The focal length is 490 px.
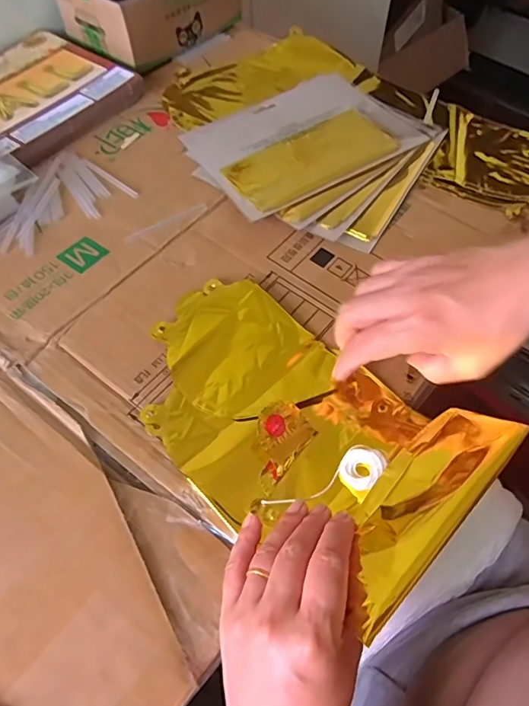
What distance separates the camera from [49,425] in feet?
1.133

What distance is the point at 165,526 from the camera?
310 millimetres

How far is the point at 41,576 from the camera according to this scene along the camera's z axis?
11.35 inches

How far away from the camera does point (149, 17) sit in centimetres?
56.3

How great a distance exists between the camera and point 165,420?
34.3 centimetres

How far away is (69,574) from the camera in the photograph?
28.9 centimetres

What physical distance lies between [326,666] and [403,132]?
0.459m

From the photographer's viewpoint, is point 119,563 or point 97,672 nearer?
point 97,672

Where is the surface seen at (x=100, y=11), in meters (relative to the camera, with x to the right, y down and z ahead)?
(-0.176, -0.367, 0.556)

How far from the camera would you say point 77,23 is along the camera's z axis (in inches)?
23.62

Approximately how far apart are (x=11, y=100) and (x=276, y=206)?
1.064 ft

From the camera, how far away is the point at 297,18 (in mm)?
1506

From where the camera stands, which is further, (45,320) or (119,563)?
(45,320)

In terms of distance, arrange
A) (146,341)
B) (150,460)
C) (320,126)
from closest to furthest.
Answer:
(150,460) → (146,341) → (320,126)

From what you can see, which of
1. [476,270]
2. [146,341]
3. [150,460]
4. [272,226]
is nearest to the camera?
[476,270]

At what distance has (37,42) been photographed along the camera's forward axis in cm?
60.8

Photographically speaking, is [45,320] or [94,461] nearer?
[94,461]

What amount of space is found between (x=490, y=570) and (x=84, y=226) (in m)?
0.461

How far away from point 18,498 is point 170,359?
0.447ft

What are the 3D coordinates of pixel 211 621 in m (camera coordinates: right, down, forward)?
(-0.032, 0.161, 0.282)

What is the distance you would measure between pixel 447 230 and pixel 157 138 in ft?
1.013

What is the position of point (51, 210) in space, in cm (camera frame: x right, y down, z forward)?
(-19.7, -13.0, 46.4)

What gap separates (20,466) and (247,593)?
17.8 cm
